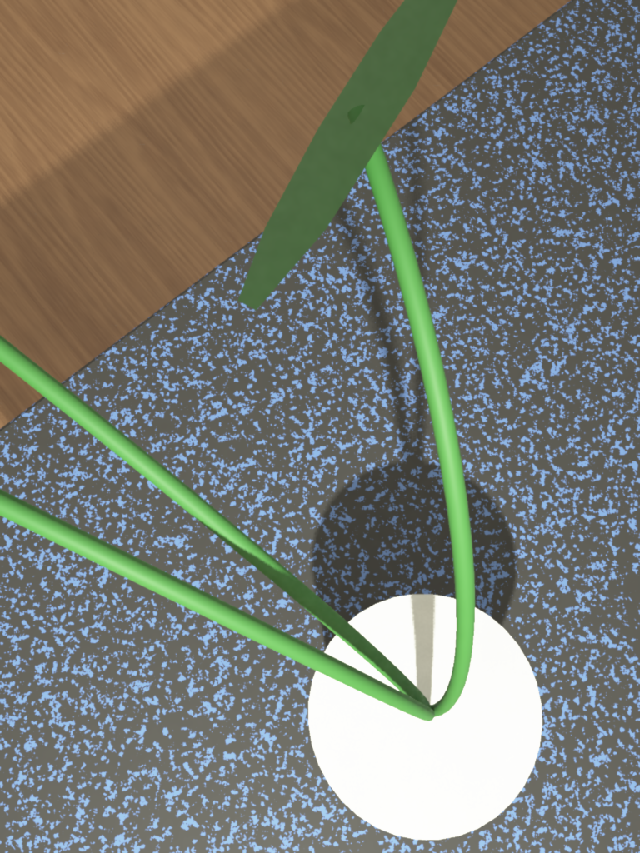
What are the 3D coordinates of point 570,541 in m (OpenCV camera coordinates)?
(0.113, 0.052, 0.397)

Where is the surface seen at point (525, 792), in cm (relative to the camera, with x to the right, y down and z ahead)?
(8.7, 15.5, 37.0)

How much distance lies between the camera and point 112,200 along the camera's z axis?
3.612 ft

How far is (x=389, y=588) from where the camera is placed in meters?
0.391

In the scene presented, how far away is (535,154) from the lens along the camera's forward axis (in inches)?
17.55

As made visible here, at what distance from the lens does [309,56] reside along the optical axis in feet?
3.798

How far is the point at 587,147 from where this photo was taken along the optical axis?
1.467 feet

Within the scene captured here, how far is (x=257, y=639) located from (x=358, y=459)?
0.242 meters

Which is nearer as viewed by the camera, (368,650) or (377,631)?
(368,650)

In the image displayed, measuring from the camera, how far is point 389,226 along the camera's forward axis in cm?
14.9

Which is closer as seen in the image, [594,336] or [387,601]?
[387,601]

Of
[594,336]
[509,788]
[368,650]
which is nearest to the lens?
[368,650]

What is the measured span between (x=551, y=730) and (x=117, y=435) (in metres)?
0.282

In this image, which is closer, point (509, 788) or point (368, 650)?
point (368, 650)

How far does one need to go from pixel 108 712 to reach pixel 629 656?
0.227 metres

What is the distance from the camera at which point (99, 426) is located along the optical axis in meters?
0.167

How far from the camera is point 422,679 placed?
0.310m

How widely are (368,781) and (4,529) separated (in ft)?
0.651

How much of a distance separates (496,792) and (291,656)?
16.6 centimetres

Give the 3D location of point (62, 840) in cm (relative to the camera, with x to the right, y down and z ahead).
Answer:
(-10.6, 17.1, 36.3)

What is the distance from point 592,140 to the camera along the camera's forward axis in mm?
448

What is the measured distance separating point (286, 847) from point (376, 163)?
0.307 metres

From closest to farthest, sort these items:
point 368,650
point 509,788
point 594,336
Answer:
point 368,650 < point 509,788 < point 594,336
